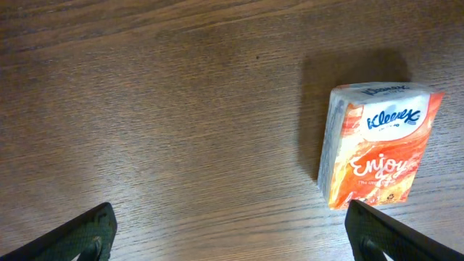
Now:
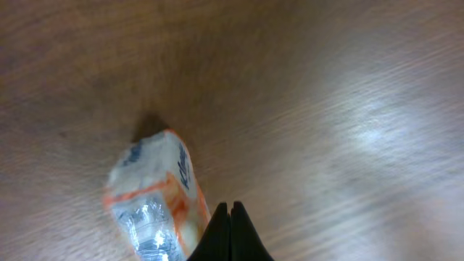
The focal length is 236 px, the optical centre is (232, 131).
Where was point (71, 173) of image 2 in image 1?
[248, 95]
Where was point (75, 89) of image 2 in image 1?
[283, 22]
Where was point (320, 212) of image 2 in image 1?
[418, 180]
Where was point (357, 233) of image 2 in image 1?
[438, 206]
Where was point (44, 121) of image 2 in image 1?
[248, 45]
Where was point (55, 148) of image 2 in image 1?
[246, 70]
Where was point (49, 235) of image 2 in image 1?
[209, 143]
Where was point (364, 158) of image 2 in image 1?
out of view
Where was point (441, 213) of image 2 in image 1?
out of view
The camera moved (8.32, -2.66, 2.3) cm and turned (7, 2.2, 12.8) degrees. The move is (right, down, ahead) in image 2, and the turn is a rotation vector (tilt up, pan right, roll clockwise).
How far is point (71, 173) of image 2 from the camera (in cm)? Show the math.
In image 1: (248, 95)
Lens distortion: small
With the camera's turn undone = (248, 95) rotated by (-7, -2.2, -12.8) degrees = (234, 122)
Disparity in x = 234 - 71 = 163 px
Pixels from centre = 234 - 232 = 2 px
Depth = (focal length * move right - pixels from centre * move ahead) / disparity = (236 * 8.32 - 2 * 2.3) / 163 = (1963.52 - 4.6) / 163 = 1958.92 / 163 = 12.0 cm
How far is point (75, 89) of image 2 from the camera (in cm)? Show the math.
In image 1: (283, 22)
Lens distortion: small
With the camera's turn undone = (283, 22) rotated by (-7, -2.2, -12.8) degrees = (251, 49)
Disparity in x = 251 - 75 = 176 px
Pixels from centre = 251 - 232 = 19 px
Depth = (focal length * move right - pixels from centre * move ahead) / disparity = (236 * 8.32 - 19 * 2.3) / 176 = (1963.52 - 43.7) / 176 = 1919.82 / 176 = 10.9 cm
